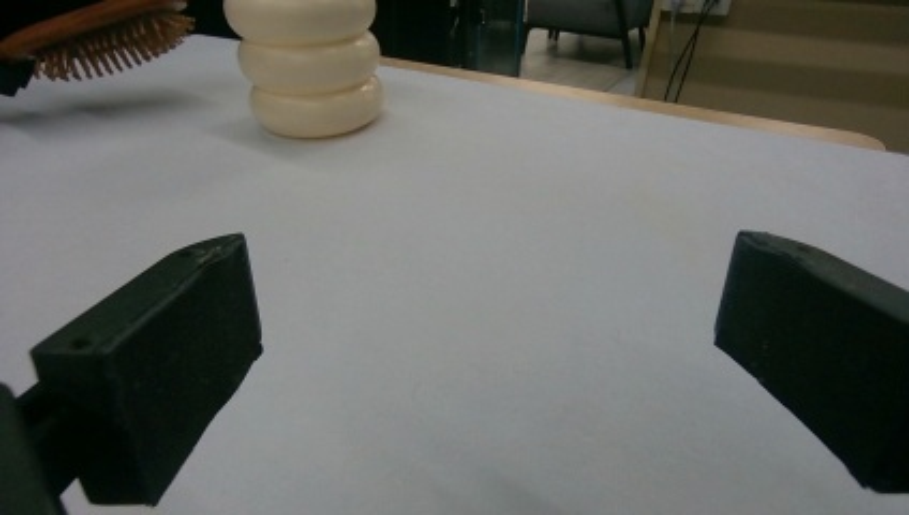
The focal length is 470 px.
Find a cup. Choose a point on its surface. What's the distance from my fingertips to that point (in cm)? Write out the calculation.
Where the fingertips would meet: at (490, 284), depth ≈ 11.2 cm
Cup: at (311, 65), depth ≈ 31.6 cm
Forward = object depth − fingertip depth = 31.6 − 11.2 = 20.4 cm
Right of the fingertips ≈ -10.5 cm
Down from the fingertips ≈ -13.7 cm
Distance = √(forward² + right² + down²) = √(20.4² + (-10.5)² + (-13.7)²) = 26.7 cm
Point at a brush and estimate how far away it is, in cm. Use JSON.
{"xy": [101, 33], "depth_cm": 35.1}
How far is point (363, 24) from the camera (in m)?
0.324
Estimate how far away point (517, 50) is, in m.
2.153
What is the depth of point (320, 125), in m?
0.340
